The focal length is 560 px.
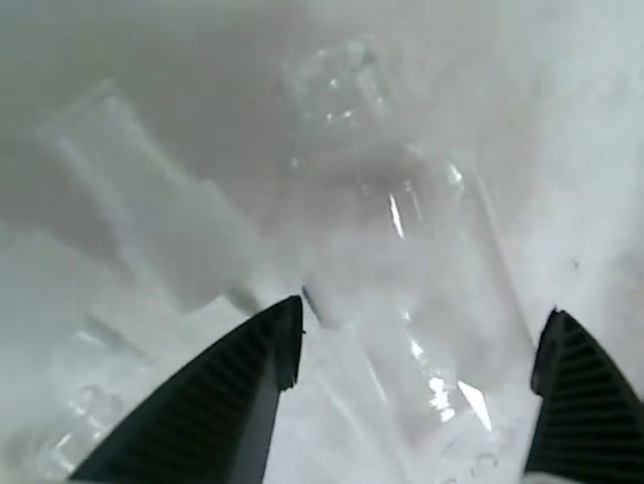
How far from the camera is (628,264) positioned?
0.568 ft

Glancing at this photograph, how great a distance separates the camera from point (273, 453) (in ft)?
0.488

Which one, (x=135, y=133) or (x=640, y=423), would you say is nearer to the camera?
(x=640, y=423)

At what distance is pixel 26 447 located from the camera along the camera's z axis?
131mm

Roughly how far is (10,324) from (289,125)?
0.246 feet

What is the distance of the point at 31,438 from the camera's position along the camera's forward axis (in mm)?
131

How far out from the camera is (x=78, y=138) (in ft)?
0.396

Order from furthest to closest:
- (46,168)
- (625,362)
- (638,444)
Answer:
(625,362) > (46,168) > (638,444)

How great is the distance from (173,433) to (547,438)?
0.198 feet

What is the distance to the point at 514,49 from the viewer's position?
0.146 meters

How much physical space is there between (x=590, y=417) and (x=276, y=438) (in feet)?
0.274

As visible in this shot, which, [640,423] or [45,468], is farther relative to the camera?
[45,468]

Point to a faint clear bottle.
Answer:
(424, 287)

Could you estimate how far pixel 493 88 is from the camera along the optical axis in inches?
5.75

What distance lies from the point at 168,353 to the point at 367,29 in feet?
0.294

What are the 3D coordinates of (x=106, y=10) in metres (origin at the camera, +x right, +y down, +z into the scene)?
(-0.043, -0.046, 0.117)

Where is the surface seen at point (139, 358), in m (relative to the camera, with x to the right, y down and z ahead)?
(-0.043, 0.027, 0.134)

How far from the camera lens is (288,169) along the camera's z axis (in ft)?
0.442
